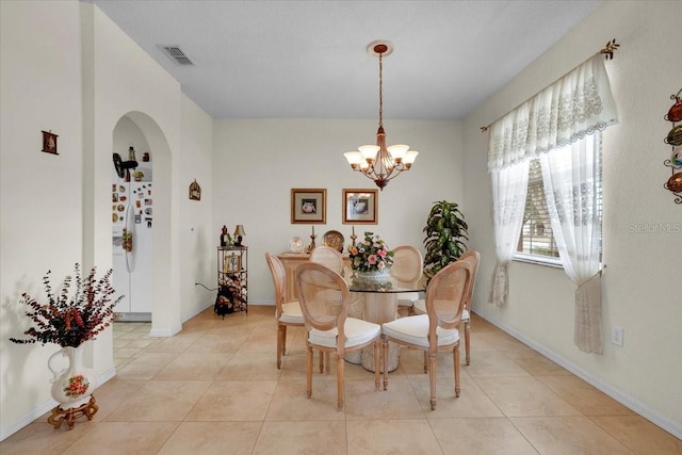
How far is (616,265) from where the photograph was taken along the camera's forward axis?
7.61ft

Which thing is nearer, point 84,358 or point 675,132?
point 675,132

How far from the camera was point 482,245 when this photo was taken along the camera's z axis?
4449 millimetres

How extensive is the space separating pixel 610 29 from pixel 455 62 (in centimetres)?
120

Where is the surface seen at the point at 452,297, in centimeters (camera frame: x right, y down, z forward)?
(77, 49, 225)

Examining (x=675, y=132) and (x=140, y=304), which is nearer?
(x=675, y=132)

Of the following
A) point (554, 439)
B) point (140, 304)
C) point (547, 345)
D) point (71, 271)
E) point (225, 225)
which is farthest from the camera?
point (225, 225)

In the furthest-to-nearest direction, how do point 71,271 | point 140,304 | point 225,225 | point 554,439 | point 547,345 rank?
point 225,225 → point 140,304 → point 547,345 → point 71,271 → point 554,439

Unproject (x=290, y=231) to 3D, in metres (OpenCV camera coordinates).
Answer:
(-0.78, 0.07, 5.02)

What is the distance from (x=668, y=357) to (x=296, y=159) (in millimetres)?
4443

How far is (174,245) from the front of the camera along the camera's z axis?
11.8ft

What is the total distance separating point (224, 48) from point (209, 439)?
3.10 m

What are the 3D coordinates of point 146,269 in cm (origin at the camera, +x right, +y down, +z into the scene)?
(-241, 52, 404)

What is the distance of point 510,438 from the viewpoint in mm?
1912

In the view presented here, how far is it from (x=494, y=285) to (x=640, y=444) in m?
2.05

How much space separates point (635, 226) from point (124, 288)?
5.08 meters

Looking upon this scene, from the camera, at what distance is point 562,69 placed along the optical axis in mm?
2840

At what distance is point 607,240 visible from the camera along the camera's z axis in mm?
2391

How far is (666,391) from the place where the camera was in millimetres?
1969

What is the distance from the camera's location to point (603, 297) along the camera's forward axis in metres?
2.41

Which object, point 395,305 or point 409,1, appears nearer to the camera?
point 409,1

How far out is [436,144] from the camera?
5051mm

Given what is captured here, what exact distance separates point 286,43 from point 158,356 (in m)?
3.12
